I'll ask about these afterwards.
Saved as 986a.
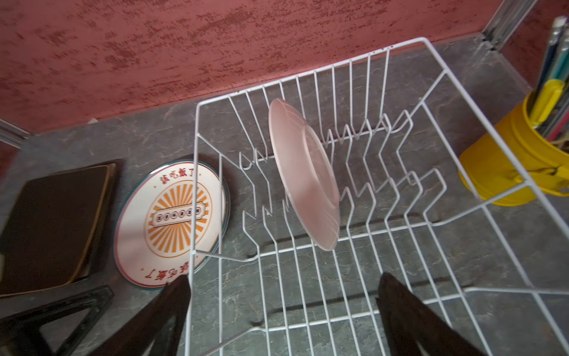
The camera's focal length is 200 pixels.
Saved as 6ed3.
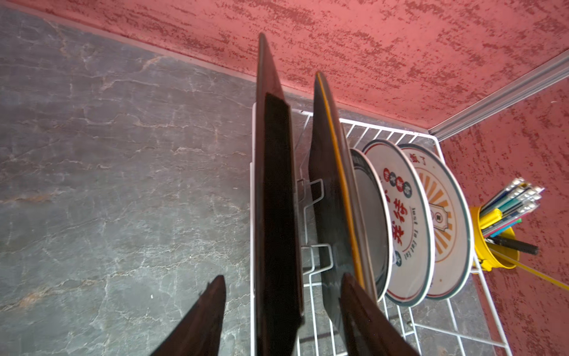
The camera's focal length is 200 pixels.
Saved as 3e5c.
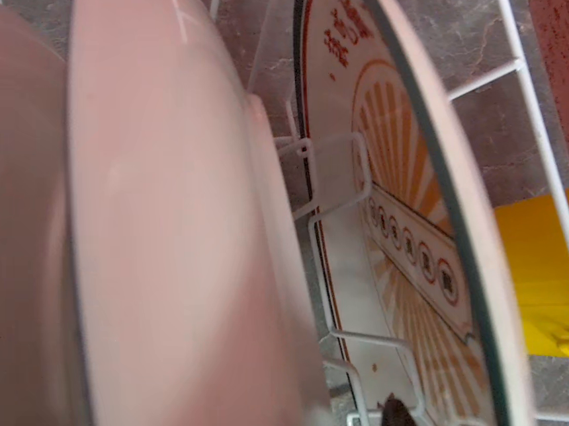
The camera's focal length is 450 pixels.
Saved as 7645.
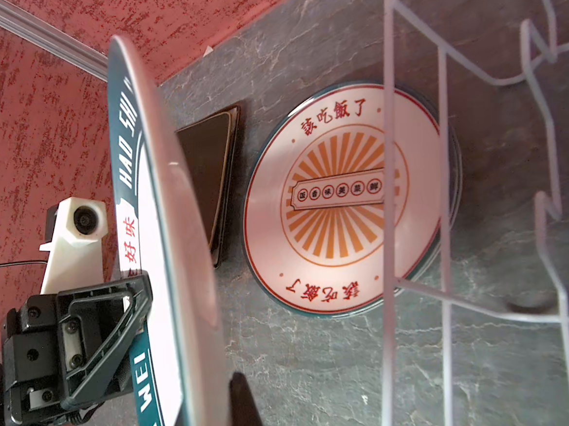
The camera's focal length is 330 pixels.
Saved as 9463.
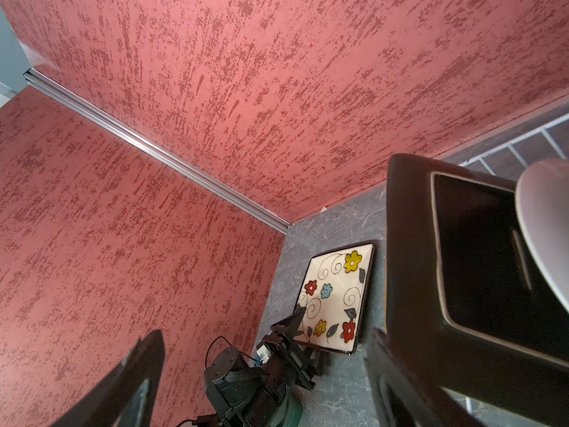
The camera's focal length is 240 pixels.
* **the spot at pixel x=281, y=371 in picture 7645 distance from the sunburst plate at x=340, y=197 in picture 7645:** 164 mm
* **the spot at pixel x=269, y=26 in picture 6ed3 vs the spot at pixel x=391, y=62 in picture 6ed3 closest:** The spot at pixel x=269, y=26 in picture 6ed3
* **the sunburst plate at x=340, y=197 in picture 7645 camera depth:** 316 mm
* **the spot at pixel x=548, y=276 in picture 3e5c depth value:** 230 mm
